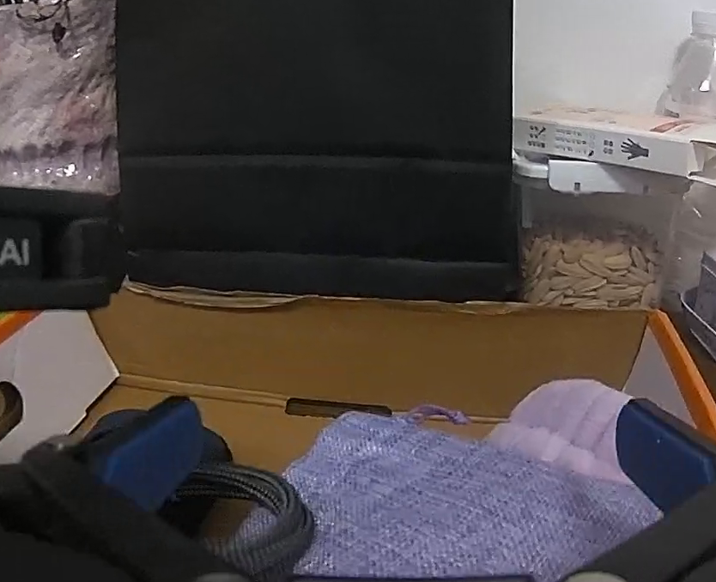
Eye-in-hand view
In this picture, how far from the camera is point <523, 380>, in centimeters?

The camera is 31.8 cm from point <523, 380>.

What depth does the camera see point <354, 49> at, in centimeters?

Close to 34.7 cm.

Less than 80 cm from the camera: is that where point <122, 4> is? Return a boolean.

true

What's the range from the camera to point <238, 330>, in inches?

About 13.5 in from the camera.

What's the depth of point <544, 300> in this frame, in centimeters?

39.9 cm or so.

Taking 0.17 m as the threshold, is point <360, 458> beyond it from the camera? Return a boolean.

true

